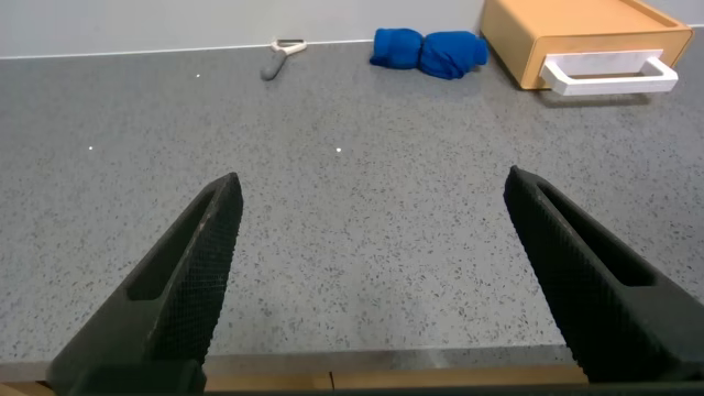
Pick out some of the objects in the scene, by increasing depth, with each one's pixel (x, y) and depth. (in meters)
1. wooden box: [523, 33]; 0.481 m
2. blue cloth: [448, 55]; 0.517 m
3. blue cloth: [396, 48]; 0.537 m
4. gray vegetable peeler: [282, 48]; 0.601 m

